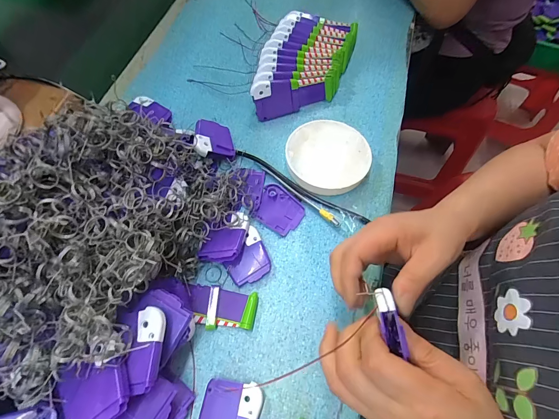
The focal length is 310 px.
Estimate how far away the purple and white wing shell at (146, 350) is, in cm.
24.4
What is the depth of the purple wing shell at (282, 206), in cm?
37.5
